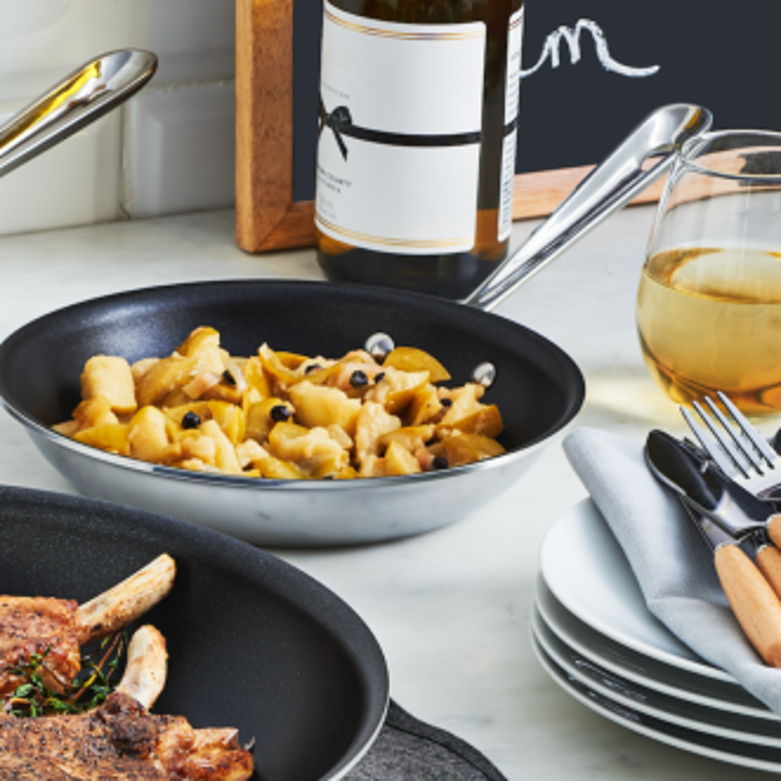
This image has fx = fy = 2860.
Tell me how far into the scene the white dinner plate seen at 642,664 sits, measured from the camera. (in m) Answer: 0.924 metres
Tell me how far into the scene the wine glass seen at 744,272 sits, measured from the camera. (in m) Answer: 1.155 metres
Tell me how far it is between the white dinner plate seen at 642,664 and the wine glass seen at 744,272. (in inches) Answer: 11.4 inches
